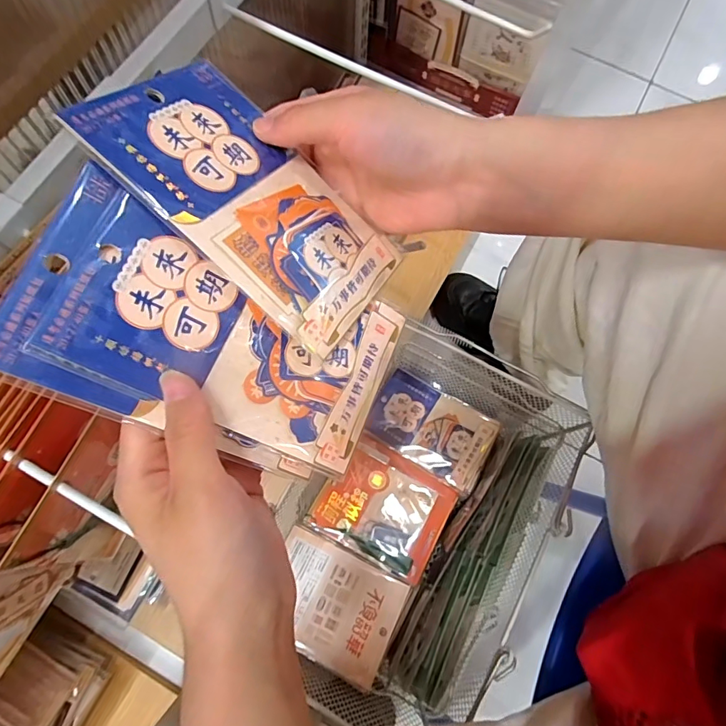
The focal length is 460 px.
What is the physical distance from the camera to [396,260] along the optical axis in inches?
10.04

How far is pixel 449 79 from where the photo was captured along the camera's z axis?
73.8cm

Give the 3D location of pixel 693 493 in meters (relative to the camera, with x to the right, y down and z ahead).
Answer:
(0.232, 0.092, 0.325)

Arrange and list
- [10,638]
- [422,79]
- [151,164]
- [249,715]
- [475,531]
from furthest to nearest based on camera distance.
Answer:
1. [422,79]
2. [475,531]
3. [10,638]
4. [151,164]
5. [249,715]

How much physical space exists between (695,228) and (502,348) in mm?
379

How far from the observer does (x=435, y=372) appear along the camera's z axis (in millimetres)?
610

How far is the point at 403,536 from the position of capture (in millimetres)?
504

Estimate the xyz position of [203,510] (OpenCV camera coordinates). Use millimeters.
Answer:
(-59, 55, 172)

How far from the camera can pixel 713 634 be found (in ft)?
0.829

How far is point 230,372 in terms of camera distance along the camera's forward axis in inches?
8.21

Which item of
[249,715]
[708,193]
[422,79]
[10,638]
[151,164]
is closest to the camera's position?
[249,715]

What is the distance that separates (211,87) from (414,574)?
0.459 meters

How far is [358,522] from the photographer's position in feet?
1.660

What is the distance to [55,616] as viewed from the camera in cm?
52.3

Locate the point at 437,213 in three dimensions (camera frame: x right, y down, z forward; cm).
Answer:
(3.7, -7.5, 23.2)

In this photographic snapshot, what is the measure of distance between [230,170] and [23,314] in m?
0.105

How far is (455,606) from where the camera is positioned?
0.481 m

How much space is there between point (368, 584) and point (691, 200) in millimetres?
425

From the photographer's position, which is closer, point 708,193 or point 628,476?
point 708,193

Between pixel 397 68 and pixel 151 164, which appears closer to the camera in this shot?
pixel 151 164

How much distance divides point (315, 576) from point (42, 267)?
1.311 feet

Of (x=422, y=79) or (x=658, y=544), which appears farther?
(x=422, y=79)

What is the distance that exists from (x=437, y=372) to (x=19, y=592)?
18.40 inches
